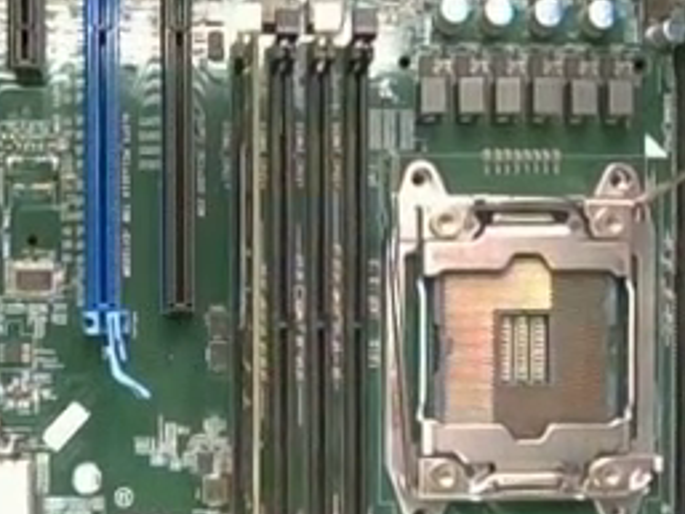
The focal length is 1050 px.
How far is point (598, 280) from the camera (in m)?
0.290
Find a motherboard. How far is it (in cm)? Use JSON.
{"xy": [278, 283], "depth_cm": 28.7}
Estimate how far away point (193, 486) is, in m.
0.288
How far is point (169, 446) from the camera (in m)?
0.288
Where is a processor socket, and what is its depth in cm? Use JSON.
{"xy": [521, 296], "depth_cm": 28.8}
